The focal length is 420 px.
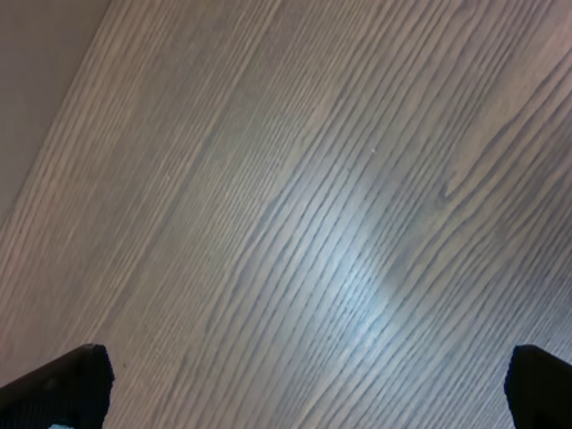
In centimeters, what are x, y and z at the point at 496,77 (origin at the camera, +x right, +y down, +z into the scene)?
(16.3, -10.5, 31.4)

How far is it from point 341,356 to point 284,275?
83mm

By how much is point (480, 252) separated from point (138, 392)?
33.8 cm

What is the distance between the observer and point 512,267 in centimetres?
30.8

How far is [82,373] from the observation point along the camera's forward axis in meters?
0.09

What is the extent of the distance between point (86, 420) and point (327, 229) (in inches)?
10.92

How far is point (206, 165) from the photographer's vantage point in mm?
388

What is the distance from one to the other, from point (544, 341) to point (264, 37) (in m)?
0.34

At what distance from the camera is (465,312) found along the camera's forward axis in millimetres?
318

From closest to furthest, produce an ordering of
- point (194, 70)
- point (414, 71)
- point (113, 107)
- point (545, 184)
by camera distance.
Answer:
point (545, 184) < point (414, 71) < point (194, 70) < point (113, 107)

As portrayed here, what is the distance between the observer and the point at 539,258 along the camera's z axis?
303mm

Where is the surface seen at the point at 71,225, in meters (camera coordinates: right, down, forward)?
(-0.219, 0.011, 0.433)

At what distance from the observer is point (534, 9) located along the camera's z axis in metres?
0.31

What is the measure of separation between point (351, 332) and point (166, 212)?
203 millimetres

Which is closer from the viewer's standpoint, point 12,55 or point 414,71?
point 414,71

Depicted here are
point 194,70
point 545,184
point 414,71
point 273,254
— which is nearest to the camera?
point 545,184

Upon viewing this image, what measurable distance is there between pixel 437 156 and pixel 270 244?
0.16 meters

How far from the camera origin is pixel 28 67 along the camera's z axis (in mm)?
404

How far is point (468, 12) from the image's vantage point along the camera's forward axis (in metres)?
0.32

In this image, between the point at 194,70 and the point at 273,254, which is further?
the point at 194,70

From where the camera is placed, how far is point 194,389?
1.271 feet

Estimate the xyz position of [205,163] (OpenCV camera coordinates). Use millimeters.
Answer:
(-74, -47, 389)
